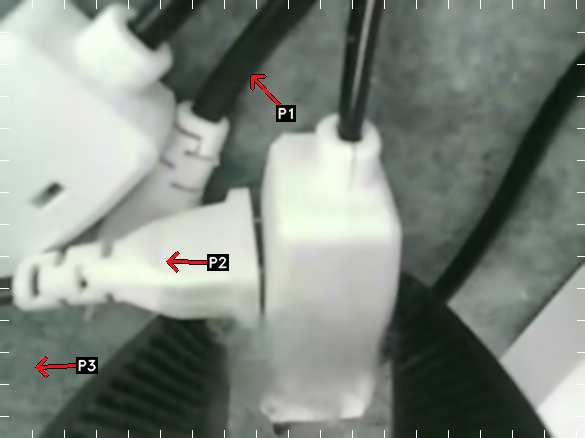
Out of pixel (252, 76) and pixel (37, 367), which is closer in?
pixel (252, 76)
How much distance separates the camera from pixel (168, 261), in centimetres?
10.8 cm
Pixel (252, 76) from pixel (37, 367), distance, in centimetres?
9.1 cm
